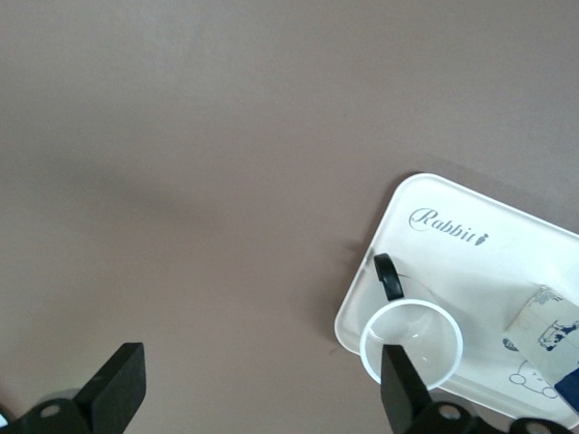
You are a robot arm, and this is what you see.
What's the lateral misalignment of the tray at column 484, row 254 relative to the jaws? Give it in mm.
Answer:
227 to the right
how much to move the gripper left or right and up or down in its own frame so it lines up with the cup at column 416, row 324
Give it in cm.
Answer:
15.8 to the right / 9.0 down
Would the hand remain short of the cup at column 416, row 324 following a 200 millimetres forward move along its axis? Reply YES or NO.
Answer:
YES
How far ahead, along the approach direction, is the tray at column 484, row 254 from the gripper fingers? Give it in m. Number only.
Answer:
0.278
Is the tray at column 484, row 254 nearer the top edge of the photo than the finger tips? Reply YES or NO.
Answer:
YES
